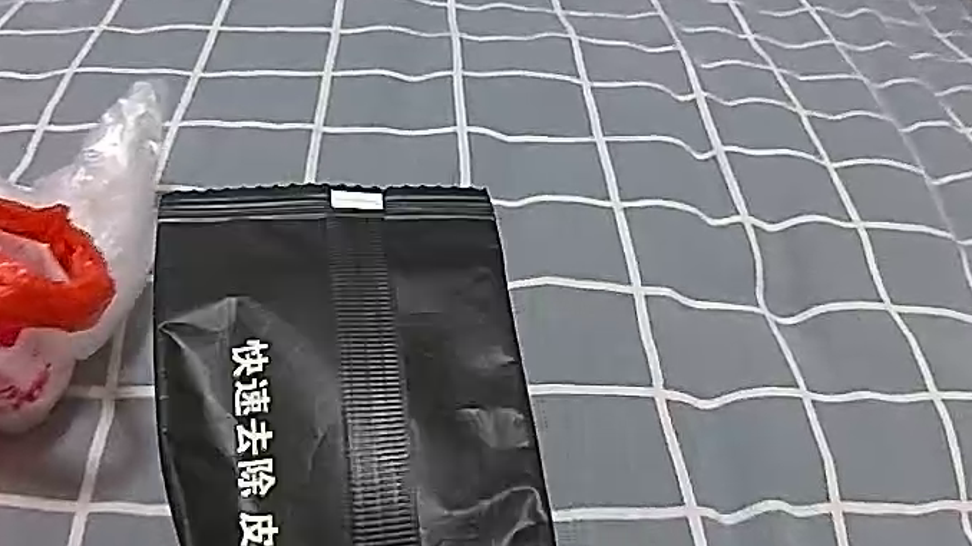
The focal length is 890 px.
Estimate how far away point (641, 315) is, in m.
0.248
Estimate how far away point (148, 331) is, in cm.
23.6
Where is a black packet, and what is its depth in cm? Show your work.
Position in the image: (344, 404)
Edge pixels: (179, 535), (552, 535)
Size in pixels = 552 - 179 = 373 px
Physical size ~ 5.3 cm
Distance from the camera = focal length * physical size / size in pixels = 890 * 5.3 / 373 = 12.6 cm
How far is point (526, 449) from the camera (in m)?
0.130
